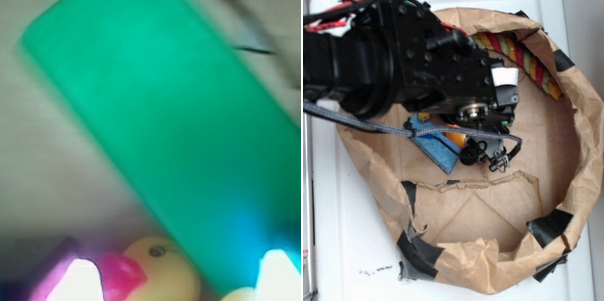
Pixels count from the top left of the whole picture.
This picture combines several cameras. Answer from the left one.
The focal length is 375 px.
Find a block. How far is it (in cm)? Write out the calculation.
Position in the image: (180, 135)
Edges: (122, 176), (251, 73)
Apparent size = √((251 − 122)² + (176 − 73)²) = 165 px
Physical size ≈ 2.7 cm
Distance = focal length × physical size / apparent size = 375 × 2.7 / 165 = 6.1 cm
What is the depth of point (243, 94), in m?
0.061
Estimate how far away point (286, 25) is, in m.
0.074
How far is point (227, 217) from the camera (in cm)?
6.1
